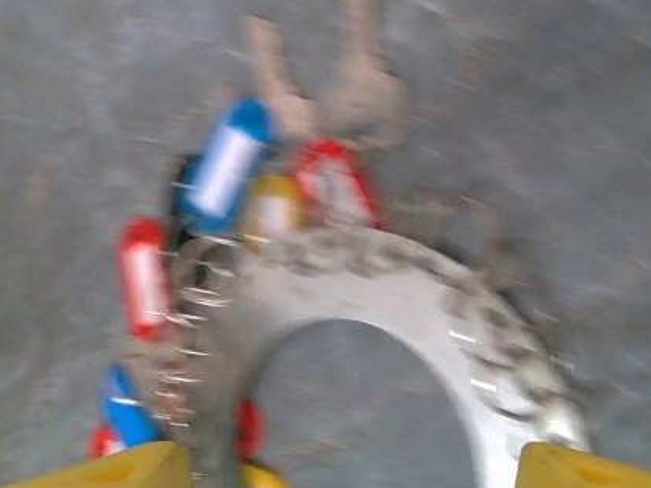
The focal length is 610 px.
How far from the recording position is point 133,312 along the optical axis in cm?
24.2

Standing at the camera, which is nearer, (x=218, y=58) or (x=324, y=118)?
(x=324, y=118)

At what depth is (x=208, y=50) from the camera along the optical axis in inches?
8.61

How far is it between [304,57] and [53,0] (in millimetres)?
154

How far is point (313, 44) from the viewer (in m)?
0.190

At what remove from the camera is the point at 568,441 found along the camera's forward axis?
0.475 feet

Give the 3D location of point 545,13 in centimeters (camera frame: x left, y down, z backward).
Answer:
(-5.4, -5.6, -14.6)

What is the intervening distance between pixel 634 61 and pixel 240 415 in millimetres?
162

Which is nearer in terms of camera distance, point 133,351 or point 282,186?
point 282,186

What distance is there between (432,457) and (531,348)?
4.3cm

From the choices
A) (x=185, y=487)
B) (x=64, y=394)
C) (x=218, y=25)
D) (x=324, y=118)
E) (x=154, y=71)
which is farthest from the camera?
(x=64, y=394)

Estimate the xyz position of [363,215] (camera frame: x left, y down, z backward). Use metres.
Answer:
(-0.011, -0.009, -0.180)

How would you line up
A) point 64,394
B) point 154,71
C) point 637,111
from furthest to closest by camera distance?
point 64,394 > point 154,71 > point 637,111

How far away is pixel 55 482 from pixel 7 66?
0.285m

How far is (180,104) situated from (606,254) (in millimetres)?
158

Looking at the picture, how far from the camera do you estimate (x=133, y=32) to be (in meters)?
0.245

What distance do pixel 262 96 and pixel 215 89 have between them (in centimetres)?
2.3

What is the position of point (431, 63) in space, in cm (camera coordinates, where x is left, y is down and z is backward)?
(-2.9, -4.9, -16.6)

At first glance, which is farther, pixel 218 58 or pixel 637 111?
pixel 218 58

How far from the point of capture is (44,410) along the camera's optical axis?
29.3 cm

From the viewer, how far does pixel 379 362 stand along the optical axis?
0.179 meters

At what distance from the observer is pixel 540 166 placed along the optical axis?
0.148 m

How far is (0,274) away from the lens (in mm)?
315
